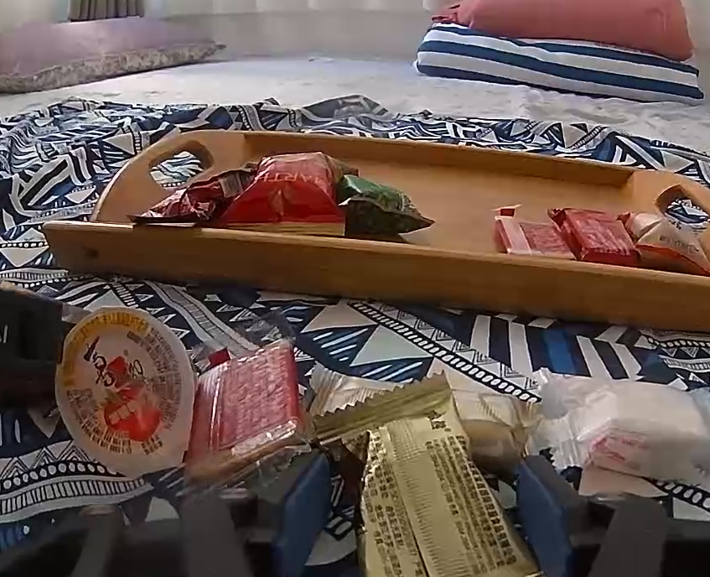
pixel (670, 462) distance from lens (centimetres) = 16
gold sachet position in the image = (440, 535)
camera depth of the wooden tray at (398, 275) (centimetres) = 28
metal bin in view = no
